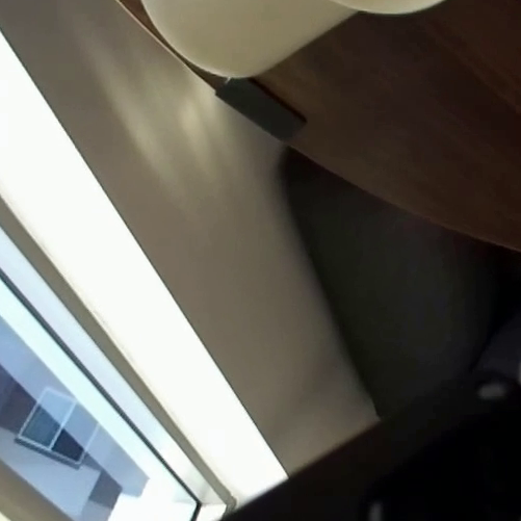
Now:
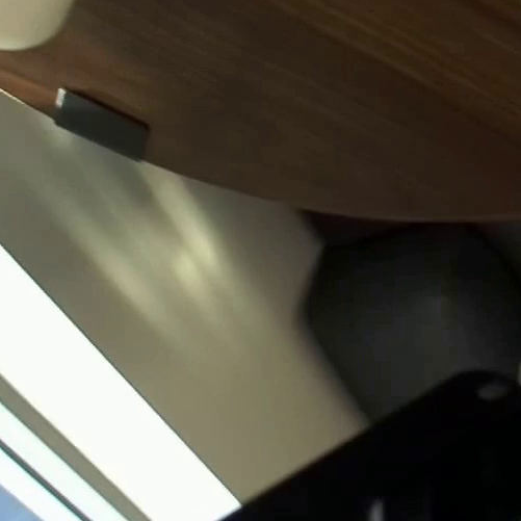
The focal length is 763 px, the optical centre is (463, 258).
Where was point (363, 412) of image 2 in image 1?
[317, 272]
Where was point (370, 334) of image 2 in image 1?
[347, 212]
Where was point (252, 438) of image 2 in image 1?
[223, 290]
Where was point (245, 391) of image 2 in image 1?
[224, 246]
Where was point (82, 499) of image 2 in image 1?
[55, 318]
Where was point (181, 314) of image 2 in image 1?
[181, 167]
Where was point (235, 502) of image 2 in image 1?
[202, 348]
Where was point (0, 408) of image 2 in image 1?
out of view
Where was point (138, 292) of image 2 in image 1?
[149, 144]
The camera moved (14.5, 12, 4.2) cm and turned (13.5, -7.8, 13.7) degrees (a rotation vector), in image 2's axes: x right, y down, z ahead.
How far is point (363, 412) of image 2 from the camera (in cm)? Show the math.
Match in image 1: (317, 272)
Lens distortion: small
Without the rotation = (317, 272) rotated by (-13.5, 7.8, -13.7) degrees = (448, 476)
Parallax in x = 448 - 363 = 85 px
Pixels from centre = 448 - 463 = -15 px
Depth = (focal length * move right - pixels from centre * move ahead) / parallax = (763 * 14.5 - (-15) * 4.2) / 85 = (11063.5 - (-63)) / 85 = 11126.5 / 85 = 130.9 cm
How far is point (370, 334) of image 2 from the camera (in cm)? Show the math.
Match in image 1: (347, 212)
Lens distortion: small
Without the rotation = (347, 212) rotated by (-13.5, 7.8, -13.7) degrees = (464, 408)
Parallax in x = 464 - 370 = 94 px
Pixels from centre = 464 - 463 = 1 px
Depth = (focal length * move right - pixels from centre * move ahead) / parallax = (763 * 14.5 - 1 * 4.2) / 94 = (11063.5 - 4.2) / 94 = 11059.3 / 94 = 117.7 cm
